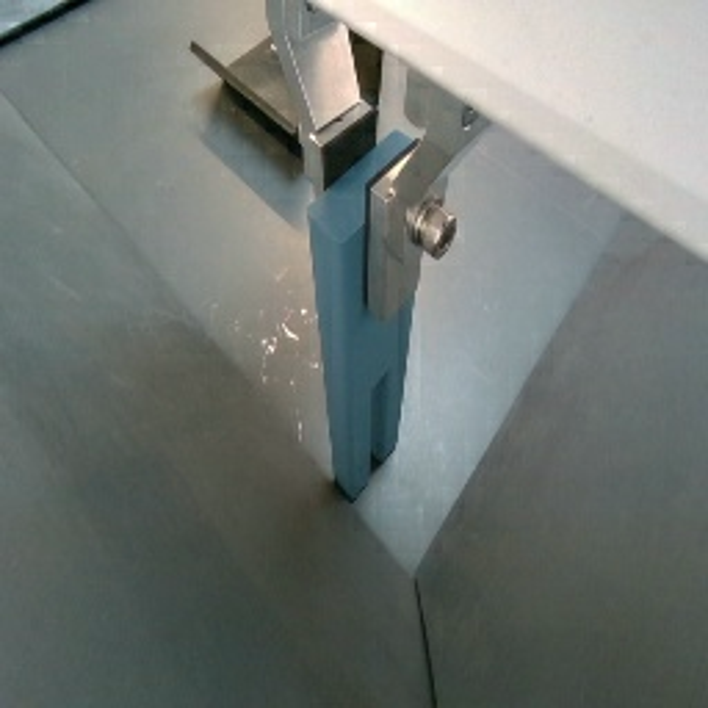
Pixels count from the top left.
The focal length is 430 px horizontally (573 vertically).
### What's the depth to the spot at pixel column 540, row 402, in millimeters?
248 mm

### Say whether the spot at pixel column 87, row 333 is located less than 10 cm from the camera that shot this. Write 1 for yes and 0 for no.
0

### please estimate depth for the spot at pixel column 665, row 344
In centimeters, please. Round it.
22 cm

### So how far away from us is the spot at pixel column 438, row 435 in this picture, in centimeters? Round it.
26 cm

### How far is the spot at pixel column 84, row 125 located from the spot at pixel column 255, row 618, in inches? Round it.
14 in

